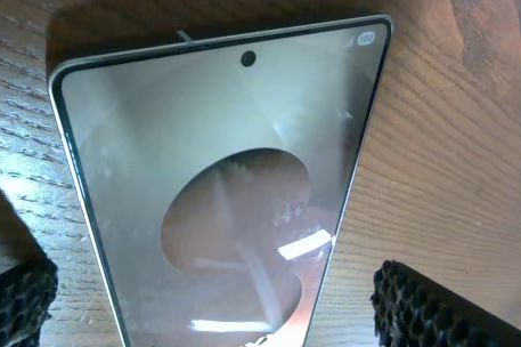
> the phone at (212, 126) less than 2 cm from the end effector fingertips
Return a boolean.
False
